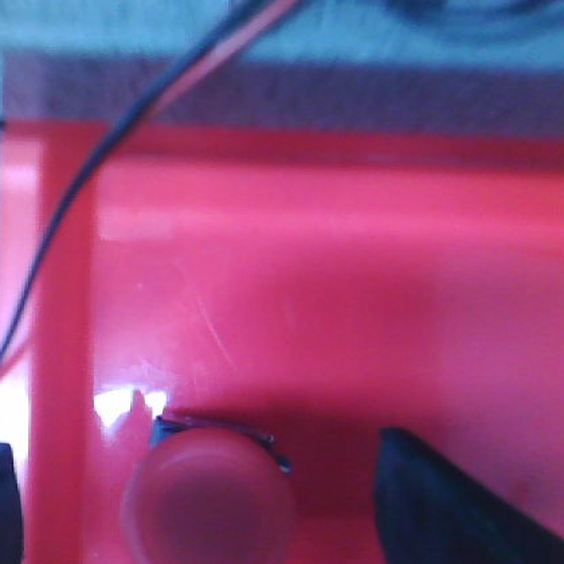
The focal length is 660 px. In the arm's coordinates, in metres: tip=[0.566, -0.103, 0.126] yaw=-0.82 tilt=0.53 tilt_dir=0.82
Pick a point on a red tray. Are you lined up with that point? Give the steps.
Red tray: pixel (320, 289)
Where the gripper would land: (208, 476)
Gap right in the image ≈ 0.035 m
Gap up in the image ≈ 0.051 m
Image right, in the arm's axes = (cos(yaw), sin(yaw)) = (cos(-0.82), sin(-0.82)) = (0.682, -0.731)
Image up, in the arm's axes = (-sin(yaw), cos(yaw)) = (0.731, 0.682)
Move = gap right × image right + gap up × image up = 0.035 × (0.682, -0.731) + 0.051 × (0.731, 0.682) = (0.061, 0.009) m
Target = tip + move = (0.566, -0.103) + (0.061, 0.009) = (0.627, -0.094) m
Distance to move = √(0.061² + 0.009²) = 0.062 m
Lined up (within 0.02 m)? 0.062 ≥ 0.02, so no
